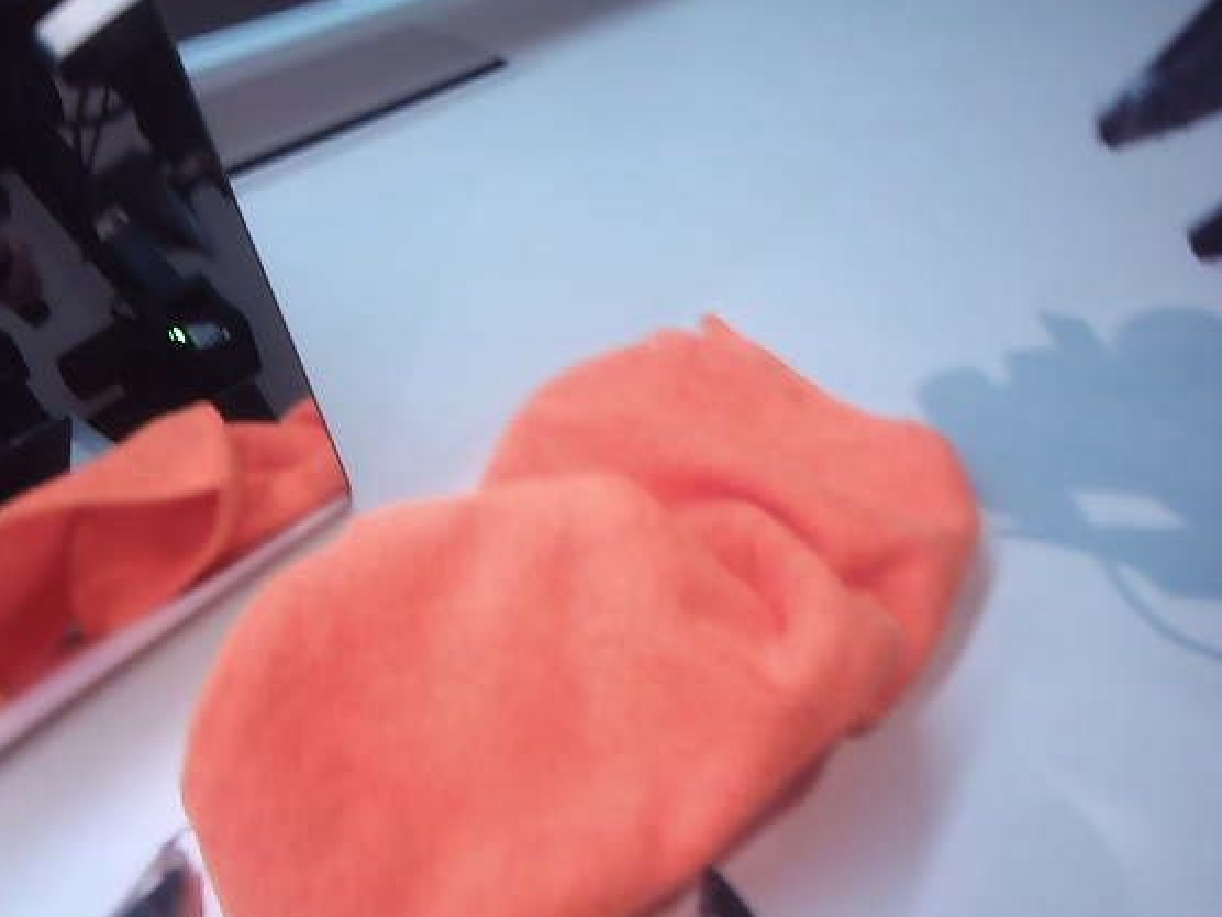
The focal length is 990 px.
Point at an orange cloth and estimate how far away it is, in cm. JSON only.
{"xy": [486, 726], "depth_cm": 23.1}
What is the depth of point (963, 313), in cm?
43.3
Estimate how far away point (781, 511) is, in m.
0.298
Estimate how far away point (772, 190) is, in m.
0.520
